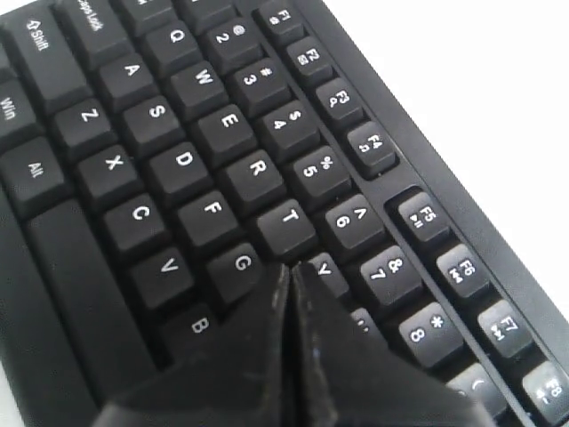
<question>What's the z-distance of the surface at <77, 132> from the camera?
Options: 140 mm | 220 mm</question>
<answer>140 mm</answer>
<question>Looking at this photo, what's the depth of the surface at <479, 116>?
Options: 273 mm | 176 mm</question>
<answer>176 mm</answer>
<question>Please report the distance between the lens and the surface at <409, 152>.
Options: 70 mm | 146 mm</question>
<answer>146 mm</answer>
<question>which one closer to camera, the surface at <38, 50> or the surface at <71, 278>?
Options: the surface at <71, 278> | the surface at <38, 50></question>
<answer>the surface at <71, 278></answer>
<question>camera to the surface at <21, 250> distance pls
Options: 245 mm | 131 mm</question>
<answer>131 mm</answer>
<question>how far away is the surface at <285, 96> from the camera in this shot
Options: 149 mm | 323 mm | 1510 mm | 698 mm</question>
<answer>149 mm</answer>
